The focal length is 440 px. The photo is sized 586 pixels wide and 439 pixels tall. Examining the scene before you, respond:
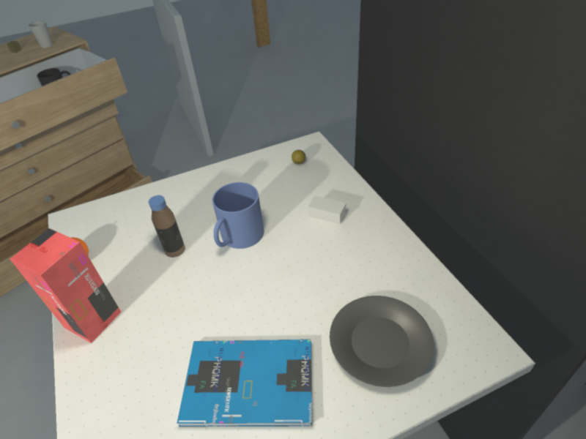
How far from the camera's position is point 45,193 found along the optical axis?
1981mm

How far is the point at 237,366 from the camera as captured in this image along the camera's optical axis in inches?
27.36

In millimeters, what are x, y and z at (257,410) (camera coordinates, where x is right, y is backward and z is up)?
(-52, -643, -282)

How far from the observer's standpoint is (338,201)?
3.077 ft

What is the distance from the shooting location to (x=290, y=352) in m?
0.707

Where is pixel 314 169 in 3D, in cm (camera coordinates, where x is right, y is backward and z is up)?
(5.3, -107.1, 12.3)

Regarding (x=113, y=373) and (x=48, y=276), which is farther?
(x=113, y=373)

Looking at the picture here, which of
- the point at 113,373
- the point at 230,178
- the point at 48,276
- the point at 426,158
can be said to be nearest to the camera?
the point at 48,276

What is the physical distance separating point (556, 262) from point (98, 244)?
88.1 centimetres

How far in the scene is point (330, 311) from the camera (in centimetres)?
77.3

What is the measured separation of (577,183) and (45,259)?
797 mm

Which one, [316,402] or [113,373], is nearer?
[316,402]

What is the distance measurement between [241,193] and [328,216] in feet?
0.622

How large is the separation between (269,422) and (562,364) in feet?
1.818

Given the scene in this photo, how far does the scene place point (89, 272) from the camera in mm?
707

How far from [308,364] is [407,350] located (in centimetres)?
16.2

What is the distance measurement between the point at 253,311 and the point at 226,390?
154mm

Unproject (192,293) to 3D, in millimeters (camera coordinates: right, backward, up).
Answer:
(-190, -823, -139)

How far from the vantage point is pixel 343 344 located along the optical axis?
0.714 meters

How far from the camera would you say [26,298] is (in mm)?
1877

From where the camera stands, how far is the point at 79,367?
2.384ft

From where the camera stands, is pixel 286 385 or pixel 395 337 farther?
pixel 395 337

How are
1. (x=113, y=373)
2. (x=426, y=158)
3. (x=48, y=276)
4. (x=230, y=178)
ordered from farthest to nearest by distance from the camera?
(x=230, y=178)
(x=426, y=158)
(x=113, y=373)
(x=48, y=276)
